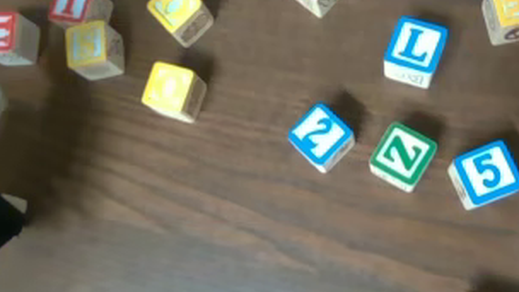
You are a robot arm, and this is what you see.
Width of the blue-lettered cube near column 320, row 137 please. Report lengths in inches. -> Approximately 1.3 in
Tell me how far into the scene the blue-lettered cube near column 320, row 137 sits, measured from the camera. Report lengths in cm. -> Approximately 33.8 cm
